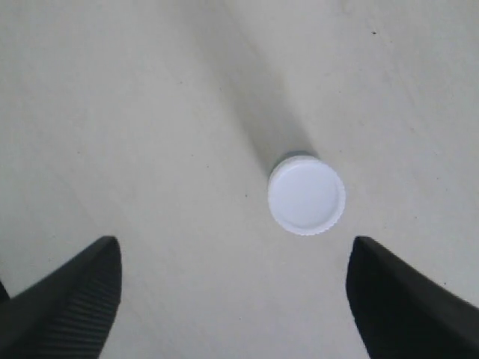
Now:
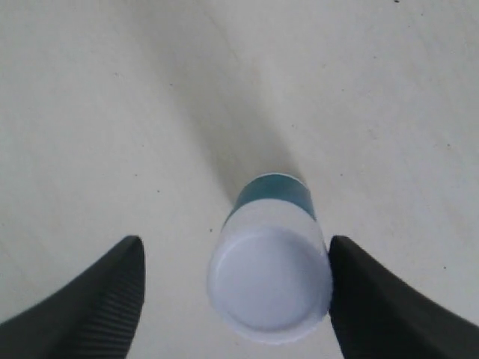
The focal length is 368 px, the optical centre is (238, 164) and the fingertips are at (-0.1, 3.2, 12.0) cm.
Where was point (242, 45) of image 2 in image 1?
[270, 59]
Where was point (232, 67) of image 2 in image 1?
[263, 75]
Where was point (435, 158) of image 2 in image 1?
[404, 138]
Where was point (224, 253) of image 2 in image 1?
[278, 178]
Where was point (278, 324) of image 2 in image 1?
[313, 222]
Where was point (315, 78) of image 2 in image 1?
[321, 83]
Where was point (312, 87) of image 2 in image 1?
[319, 90]
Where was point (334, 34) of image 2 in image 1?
[332, 53]
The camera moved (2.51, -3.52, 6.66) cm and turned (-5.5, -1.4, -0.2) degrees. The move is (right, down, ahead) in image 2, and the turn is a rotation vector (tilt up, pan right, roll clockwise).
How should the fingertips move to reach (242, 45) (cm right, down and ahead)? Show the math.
Match in image 1: (270, 59)
Lens distortion: small
Without the rotation = (270, 59) rotated by (5.5, 1.4, 0.2) degrees = (281, 19)
Shift in x = 281 − 242 = 39 px
Pixels from centre = 281 − 238 = 43 px
Depth = (focal length × move right − pixels from centre × move ahead) ÷ shift = (368 × 2.51 − 43 × 6.66) ÷ 39 = (923.68 − 286.38) ÷ 39 = 637.3 ÷ 39 = 16.3 cm
Right of the camera = (x − centre x) × depth ÷ focal length = (242 − 238) × 16.3 ÷ 368 = 0.2 cm
Down from the camera = (y − centre y) × depth ÷ focal length = (45 − 164) × 16.3 ÷ 368 = -5.3 cm
Offset = (right, down, depth) − fingertips = (0.2, -5.3, 16.3) − (-0.1, 3.2, 12.0) = (0.3, -8.5, 4.3) cm
Would the fingertips close on that exact spot? no
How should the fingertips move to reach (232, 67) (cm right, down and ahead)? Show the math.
Match in image 1: (263, 75)
Lens distortion: small
Without the rotation = (263, 75) rotated by (5.5, 1.4, 0.2) degrees = (273, 36)
Shift in x = 273 − 232 = 41 px
Pixels from centre = 273 − 238 = 35 px
Depth = (focal length × move right − pixels from centre × move ahead) ÷ shift = (368 × 2.51 − 35 × 6.66) ÷ 41 = (923.68 − 233.1) ÷ 41 = 690.58 ÷ 41 = 16.8 cm
Right of the camera = (x − centre x) × depth ÷ focal length = (232 − 238) × 16.8 ÷ 368 = -0.3 cm
Down from the camera = (y − centre y) × depth ÷ focal length = (67 − 164) × 16.8 ÷ 368 = -4.4 cm
Offset = (right, down, depth) − fingertips = (-0.3, -4.4, 16.8) − (-0.1, 3.2, 12.0) = (-0.2, -7.6, 4.8) cm
Would the fingertips close on that exact spot? no
